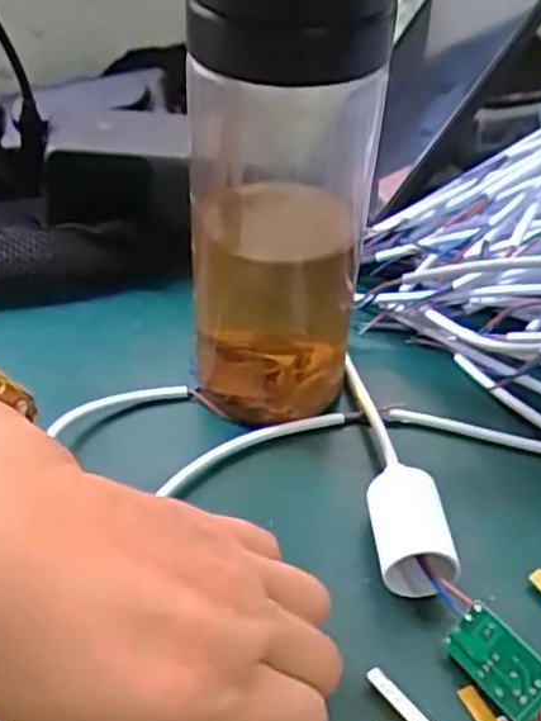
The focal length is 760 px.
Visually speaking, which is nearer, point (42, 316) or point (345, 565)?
point (345, 565)

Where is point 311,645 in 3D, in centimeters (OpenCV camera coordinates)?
(1.2, 8.4, 22.2)

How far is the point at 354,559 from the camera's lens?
0.30 metres

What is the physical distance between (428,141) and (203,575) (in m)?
0.30

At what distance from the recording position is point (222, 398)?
1.152ft

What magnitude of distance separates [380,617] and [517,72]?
0.40m

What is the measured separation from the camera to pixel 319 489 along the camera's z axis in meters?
0.33

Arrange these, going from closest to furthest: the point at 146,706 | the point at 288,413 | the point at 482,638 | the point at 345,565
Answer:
the point at 146,706 < the point at 482,638 < the point at 345,565 < the point at 288,413

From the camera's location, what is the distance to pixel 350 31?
0.24 m

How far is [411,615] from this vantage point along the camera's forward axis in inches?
11.19

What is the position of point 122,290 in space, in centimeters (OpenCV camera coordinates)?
(-8.2, -3.8, 42.5)

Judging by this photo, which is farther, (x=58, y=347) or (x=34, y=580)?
(x=58, y=347)

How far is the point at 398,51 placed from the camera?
48.0 cm

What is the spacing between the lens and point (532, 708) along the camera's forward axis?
9.53 inches

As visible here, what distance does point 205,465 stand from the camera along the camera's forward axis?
1.078 feet

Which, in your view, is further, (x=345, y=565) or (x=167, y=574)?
(x=345, y=565)

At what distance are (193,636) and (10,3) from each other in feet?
1.41

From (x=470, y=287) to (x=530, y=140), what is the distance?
0.09m

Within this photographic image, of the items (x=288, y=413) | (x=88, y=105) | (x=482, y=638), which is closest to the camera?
(x=482, y=638)

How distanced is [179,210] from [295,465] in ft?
0.53

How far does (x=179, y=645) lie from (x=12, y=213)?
31.9 centimetres

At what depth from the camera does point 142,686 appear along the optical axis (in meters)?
0.18

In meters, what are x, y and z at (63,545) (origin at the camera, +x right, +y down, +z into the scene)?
(-0.053, 0.047, 0.192)
